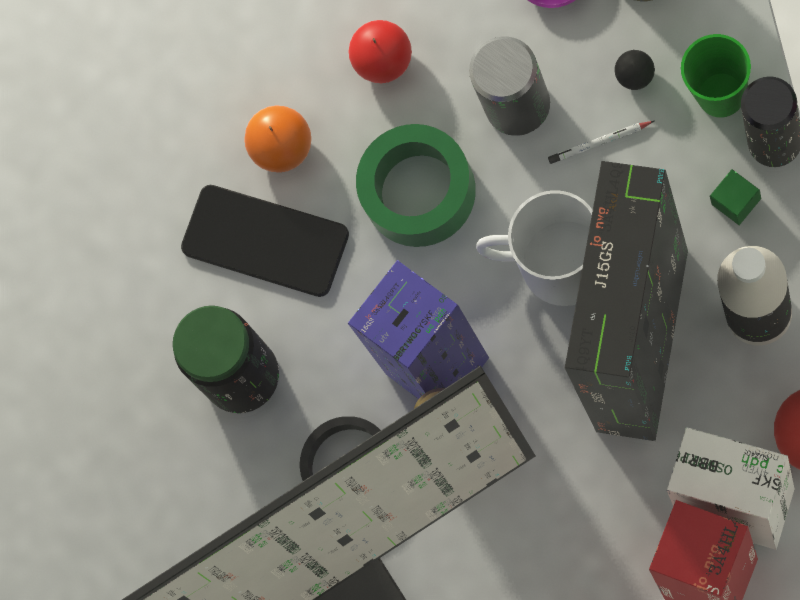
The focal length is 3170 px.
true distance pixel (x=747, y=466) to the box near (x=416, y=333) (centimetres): 32
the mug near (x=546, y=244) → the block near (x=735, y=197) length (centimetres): 19
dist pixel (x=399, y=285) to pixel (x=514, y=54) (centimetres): 29
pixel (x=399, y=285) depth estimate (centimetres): 291
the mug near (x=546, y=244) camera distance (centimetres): 312
